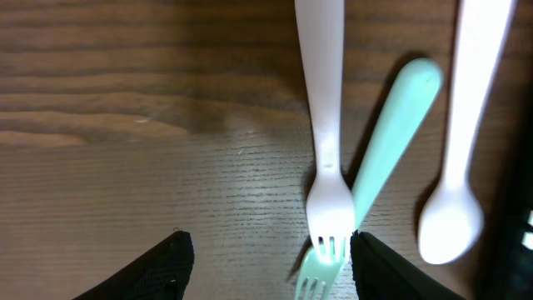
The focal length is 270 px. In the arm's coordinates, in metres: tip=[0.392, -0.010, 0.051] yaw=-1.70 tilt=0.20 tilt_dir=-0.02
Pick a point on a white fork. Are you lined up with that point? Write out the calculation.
White fork: pixel (330, 208)
Spot straight below the gripper: (269, 182)
Error right in the picture ≈ 0.032 m
Error up in the picture ≈ -0.009 m
Picture right, in the arm's axes = (cos(yaw), sin(yaw)) = (cos(-1.70), sin(-1.70)) = (-0.129, -0.992)
Picture up, in the arm's axes = (-sin(yaw), cos(yaw)) = (0.992, -0.129)
Move = error right × picture right + error up × picture up = 0.032 × (-0.129, -0.992) + (-0.009) × (0.992, -0.129) = (-0.013, -0.031) m
Target = tip + move = (0.392, -0.010) + (-0.013, -0.031) = (0.379, -0.041) m
Distance to move = √((-0.013)² + (-0.031)²) = 0.034 m
Lined up (within 0.02 m)? 0.034 ≥ 0.02, so no
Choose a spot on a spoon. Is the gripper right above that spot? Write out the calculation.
Spoon: pixel (450, 226)
Spot straight below the gripper: (269, 182)
Error right in the picture ≈ 0.103 m
Error up in the picture ≈ -0.022 m
Picture right, in the arm's axes = (cos(yaw), sin(yaw)) = (cos(-1.70), sin(-1.70)) = (-0.129, -0.992)
Picture up, in the arm's axes = (-sin(yaw), cos(yaw)) = (0.992, -0.129)
Move = error right × picture right + error up × picture up = 0.103 × (-0.129, -0.992) + (-0.022) × (0.992, -0.129) = (-0.035, -0.099) m
Target = tip + move = (0.392, -0.010) + (-0.035, -0.099) = (0.357, -0.109) m
Distance to move = √((-0.035)² + (-0.099)²) = 0.105 m
Lined up (within 0.02 m)? 0.105 ≥ 0.02, so no
